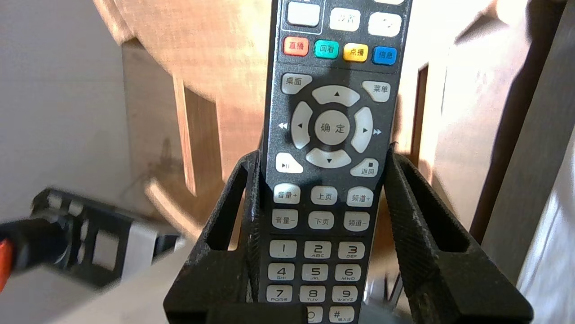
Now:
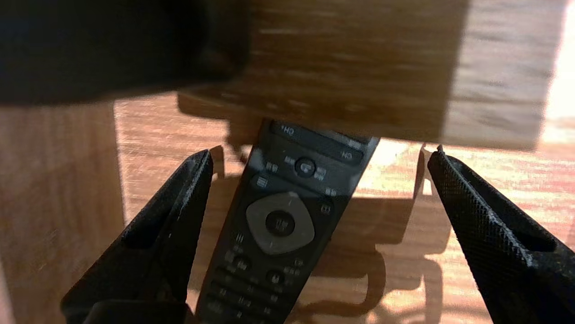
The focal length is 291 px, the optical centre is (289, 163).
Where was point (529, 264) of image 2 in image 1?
on the gripper
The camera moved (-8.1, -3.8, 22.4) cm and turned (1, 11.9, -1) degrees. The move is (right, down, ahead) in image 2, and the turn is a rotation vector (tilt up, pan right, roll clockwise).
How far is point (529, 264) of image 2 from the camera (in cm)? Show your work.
Match in image 1: it moves with the camera, so can't triangulate
Depth ≈ 6.6 cm
